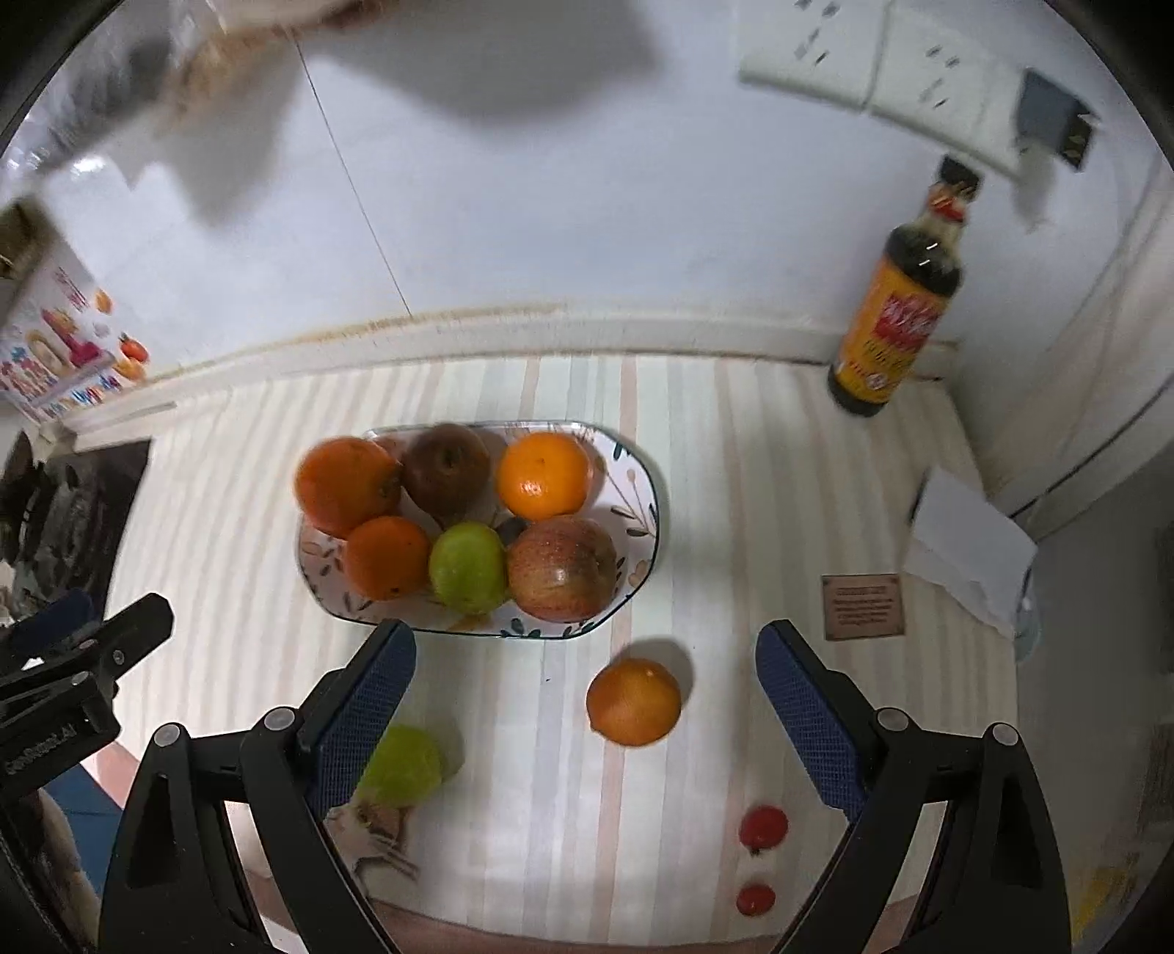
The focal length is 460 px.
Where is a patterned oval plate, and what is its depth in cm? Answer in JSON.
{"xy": [638, 505], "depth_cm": 30.3}
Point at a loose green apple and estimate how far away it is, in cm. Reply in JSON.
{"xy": [402, 764], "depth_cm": 21.7}
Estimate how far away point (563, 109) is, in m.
0.20
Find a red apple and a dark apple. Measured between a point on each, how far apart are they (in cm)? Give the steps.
Red apple: pixel (563, 567), depth ~ 24.3 cm
Dark apple: pixel (445, 467), depth ~ 28.2 cm
Difference across the image ~ 9.6 cm
Depth difference = 28.2 - 24.3 = 3.9 cm
Total distance = sqrt(difference across the image**2 + depth difference**2) = sqrt(9.6**2 + 3.9**2) = 10.4 cm
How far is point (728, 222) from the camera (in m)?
0.27
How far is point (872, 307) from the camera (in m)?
0.27
